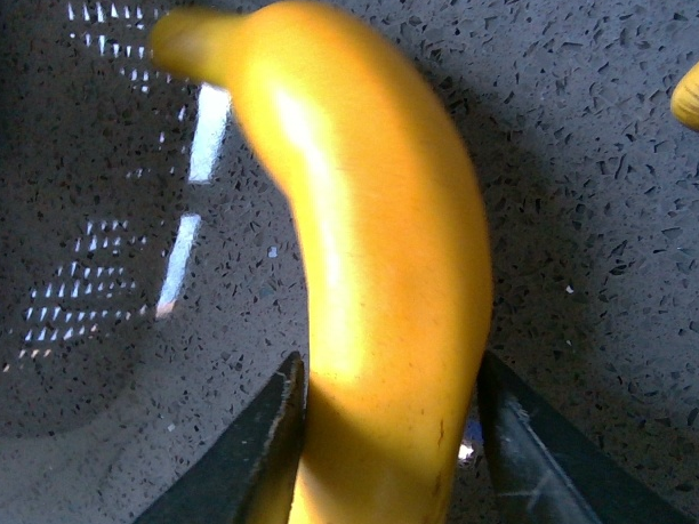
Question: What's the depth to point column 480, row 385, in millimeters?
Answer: The camera is 96 millimeters from point column 480, row 385.

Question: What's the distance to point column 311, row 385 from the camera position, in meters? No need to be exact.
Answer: Roughly 0.09 meters.

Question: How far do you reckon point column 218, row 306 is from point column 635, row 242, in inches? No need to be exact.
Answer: Straight line: 4 inches.

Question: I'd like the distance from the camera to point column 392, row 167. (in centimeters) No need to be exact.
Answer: Close to 8 centimeters.

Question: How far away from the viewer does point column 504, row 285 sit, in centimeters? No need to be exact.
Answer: 11 centimeters, roughly.

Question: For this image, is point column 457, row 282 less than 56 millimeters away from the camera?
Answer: no

